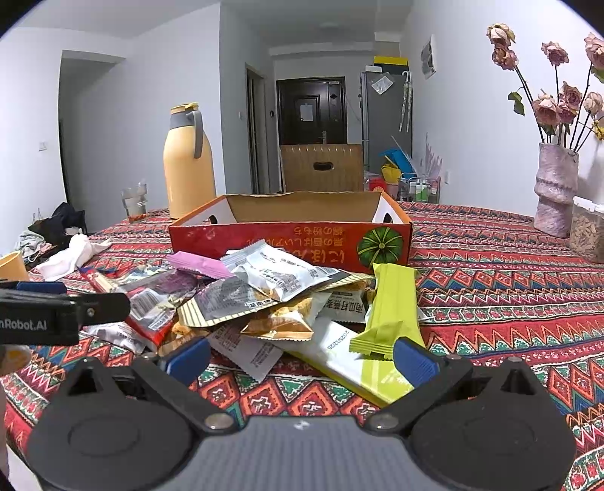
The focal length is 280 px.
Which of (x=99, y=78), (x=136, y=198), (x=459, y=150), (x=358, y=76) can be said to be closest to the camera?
(x=136, y=198)

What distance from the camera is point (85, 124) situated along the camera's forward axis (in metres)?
2.574

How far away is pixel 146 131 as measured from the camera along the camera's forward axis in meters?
2.608

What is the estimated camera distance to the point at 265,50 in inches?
135.78

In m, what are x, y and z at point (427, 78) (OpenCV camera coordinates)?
(1.080, -1.687, 1.832)

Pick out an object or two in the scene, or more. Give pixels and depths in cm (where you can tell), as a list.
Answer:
- dark door (310,110): 428.6 cm
- lumpy pinkish vase (555,188)
- long lime-green wrapper (392,306): 21.2 cm
- grey fridge (384,125): 269.8 cm

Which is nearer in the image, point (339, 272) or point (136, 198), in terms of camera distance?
point (339, 272)

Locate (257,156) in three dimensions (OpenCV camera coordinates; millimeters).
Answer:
(-654, -1654, 3735)

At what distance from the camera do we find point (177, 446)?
4.4 centimetres

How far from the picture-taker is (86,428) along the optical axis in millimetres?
41

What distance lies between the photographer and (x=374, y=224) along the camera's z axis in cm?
32.7

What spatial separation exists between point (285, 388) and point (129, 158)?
3.658m

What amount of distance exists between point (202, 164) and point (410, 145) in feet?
9.138

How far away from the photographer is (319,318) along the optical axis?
0.236 metres

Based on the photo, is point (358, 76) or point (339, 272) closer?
point (339, 272)

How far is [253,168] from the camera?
359.6 cm

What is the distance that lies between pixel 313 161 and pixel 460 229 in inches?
34.37

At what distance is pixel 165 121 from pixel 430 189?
2.797 meters
